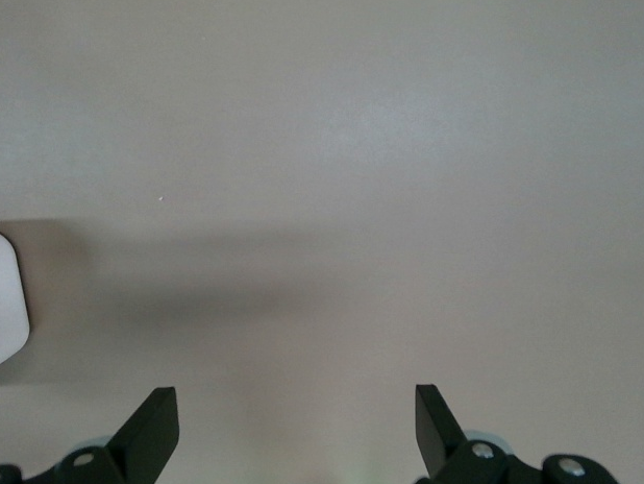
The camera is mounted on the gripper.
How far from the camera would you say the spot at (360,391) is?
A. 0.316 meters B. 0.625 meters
B
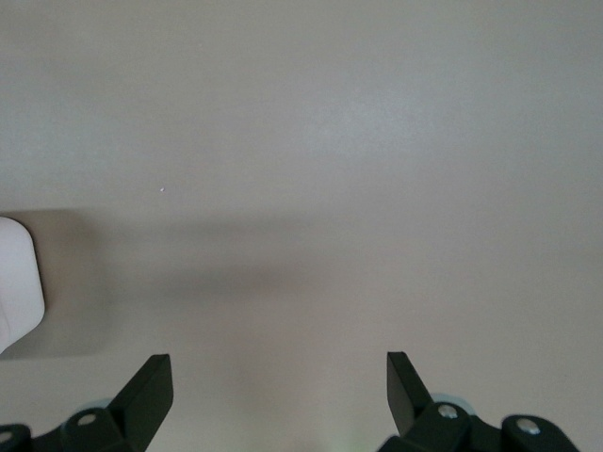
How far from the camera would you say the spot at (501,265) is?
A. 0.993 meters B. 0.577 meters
B
